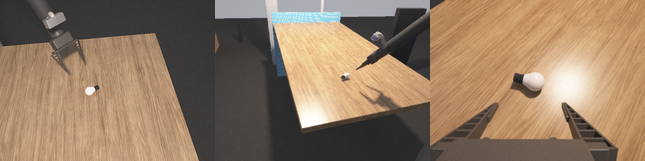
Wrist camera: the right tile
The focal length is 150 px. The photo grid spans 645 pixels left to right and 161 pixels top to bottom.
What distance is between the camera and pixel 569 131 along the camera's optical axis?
0.235m

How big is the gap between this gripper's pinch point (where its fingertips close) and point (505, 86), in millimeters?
120

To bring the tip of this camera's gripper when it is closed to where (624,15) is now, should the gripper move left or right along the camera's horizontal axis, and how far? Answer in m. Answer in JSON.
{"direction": "right", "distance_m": 0.208}

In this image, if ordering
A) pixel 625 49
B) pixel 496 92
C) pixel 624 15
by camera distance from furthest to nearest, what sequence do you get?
pixel 624 15
pixel 625 49
pixel 496 92

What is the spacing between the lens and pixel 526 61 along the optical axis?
11.36 inches

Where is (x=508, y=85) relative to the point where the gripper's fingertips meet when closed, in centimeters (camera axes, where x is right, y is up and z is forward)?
(-4.4, 1.7, 11.1)

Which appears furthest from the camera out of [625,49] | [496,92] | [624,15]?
[624,15]

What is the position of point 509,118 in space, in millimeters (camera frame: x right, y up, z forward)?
(-45, -61, 242)

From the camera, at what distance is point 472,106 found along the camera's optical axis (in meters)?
0.249

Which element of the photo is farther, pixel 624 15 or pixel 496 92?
pixel 624 15

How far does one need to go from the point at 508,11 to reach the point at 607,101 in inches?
11.33

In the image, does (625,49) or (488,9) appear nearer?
(625,49)

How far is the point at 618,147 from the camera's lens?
0.741ft

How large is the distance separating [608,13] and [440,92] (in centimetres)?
38.9

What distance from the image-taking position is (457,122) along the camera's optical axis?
238 mm

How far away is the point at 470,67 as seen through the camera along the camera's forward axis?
0.919 ft

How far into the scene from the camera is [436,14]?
0.337 metres

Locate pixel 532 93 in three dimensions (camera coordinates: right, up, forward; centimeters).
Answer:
(-0.8, -2.3, 26.1)

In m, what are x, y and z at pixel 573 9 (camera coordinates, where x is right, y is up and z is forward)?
(0.085, 0.167, 0.352)

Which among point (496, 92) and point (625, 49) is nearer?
point (496, 92)

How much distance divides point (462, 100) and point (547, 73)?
0.153m

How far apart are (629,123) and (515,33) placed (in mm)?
270

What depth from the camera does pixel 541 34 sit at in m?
0.319

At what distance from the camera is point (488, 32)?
1.042 feet

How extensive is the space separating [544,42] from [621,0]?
236 mm

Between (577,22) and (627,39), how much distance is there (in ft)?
0.363
